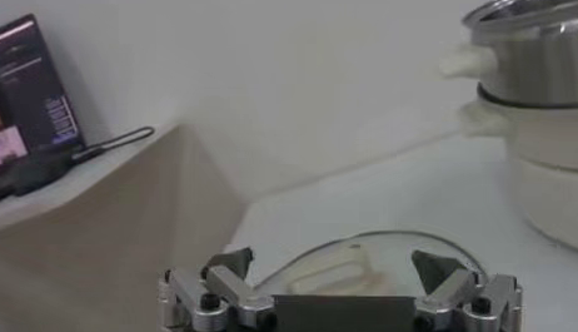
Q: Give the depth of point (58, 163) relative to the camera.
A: Approximately 0.613 metres.
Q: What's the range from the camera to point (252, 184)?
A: Approximately 0.824 metres.
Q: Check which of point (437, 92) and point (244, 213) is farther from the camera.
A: Point (244, 213).
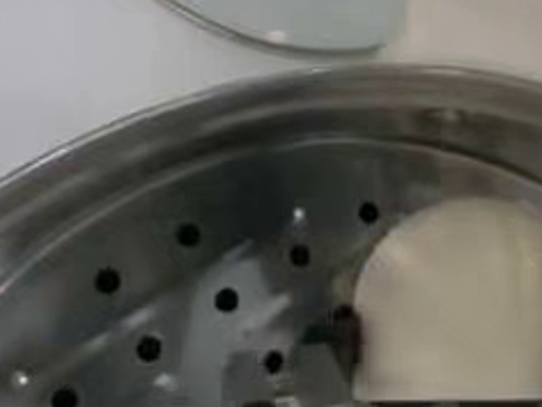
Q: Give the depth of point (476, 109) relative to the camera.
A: Approximately 0.218 metres.
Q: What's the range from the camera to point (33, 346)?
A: Approximately 0.226 metres.
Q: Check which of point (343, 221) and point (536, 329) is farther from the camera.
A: Point (343, 221).
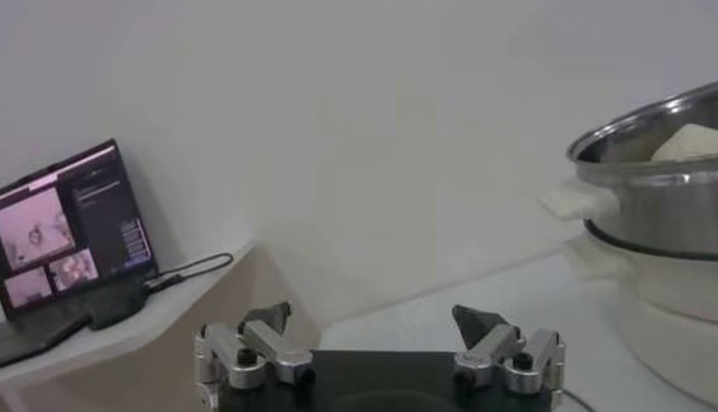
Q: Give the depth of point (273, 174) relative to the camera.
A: Approximately 0.755 metres.
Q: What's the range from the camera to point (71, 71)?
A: Approximately 0.772 metres.
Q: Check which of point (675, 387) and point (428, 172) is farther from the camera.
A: Point (428, 172).
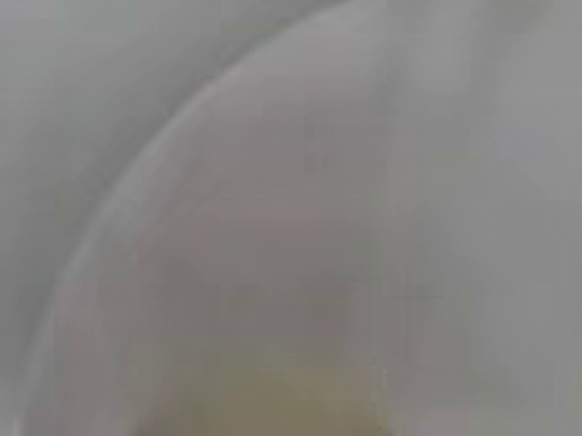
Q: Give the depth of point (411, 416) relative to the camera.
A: Approximately 0.266 metres.
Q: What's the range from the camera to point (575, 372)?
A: Approximately 0.274 metres.
